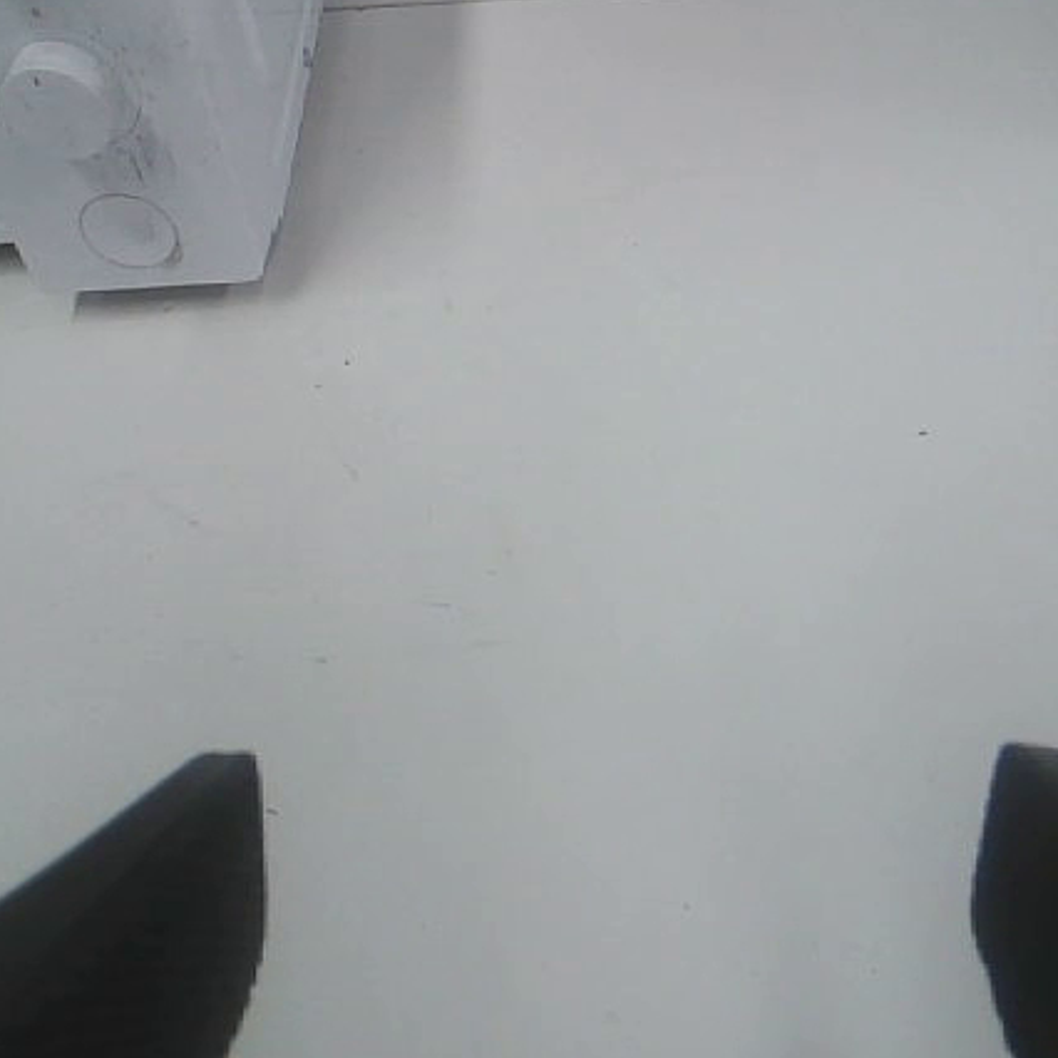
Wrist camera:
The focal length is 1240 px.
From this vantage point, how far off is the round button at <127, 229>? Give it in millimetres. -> 491 mm
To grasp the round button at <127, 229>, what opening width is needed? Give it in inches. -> 1.4 in
